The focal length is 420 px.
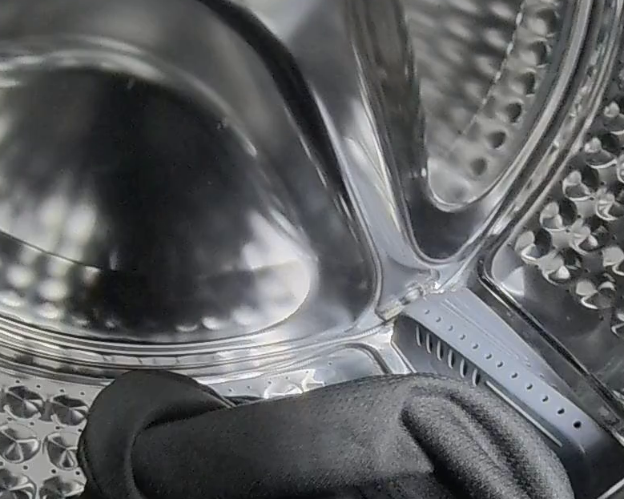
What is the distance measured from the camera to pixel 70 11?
0.477 feet

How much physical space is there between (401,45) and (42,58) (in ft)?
0.540

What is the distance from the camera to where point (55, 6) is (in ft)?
0.466

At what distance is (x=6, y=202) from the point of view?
0.595ft

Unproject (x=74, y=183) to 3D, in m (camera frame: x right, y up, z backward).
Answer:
(-0.117, 0.037, -0.192)

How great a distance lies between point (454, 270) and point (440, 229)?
1.53 inches

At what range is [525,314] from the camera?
0.859 ft

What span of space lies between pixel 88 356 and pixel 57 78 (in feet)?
0.517

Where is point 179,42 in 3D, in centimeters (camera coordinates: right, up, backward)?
(-5.4, 8.9, -16.5)

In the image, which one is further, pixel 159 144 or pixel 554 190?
pixel 554 190

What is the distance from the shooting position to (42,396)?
0.641 feet

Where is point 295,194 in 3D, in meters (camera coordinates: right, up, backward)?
(-0.008, 0.030, -0.225)

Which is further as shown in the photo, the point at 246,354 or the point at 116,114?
the point at 246,354

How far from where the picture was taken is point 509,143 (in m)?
0.283

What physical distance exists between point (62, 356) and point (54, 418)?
0.042m

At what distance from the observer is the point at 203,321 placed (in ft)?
0.837

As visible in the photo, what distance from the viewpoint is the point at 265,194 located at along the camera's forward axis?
0.221m

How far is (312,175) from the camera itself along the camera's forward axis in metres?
0.221

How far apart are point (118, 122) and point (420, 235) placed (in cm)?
19.5

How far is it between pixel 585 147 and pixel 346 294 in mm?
200
